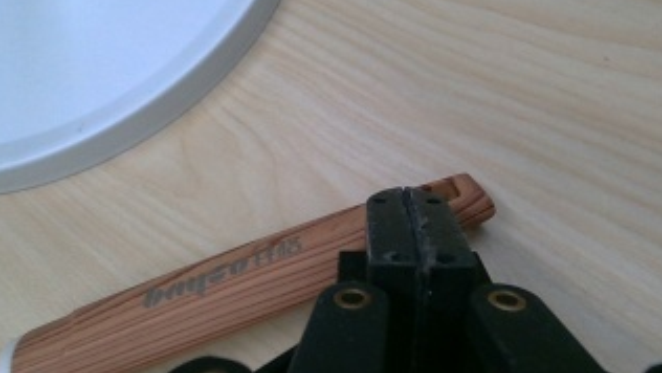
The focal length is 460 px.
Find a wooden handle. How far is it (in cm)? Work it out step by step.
Pixel: (147, 323)
Edge pixels: (177, 271), (206, 343)
Apparent span = √((206 − 177)² + (343 − 271)²) = 78 px
Actual span ≈ 1.6 cm
Distance from the camera = focal length × actual span / apparent span = 460 × 1.6 / 78 = 9.4 cm
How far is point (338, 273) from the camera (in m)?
0.086
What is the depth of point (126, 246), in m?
0.138
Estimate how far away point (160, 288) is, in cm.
9.3
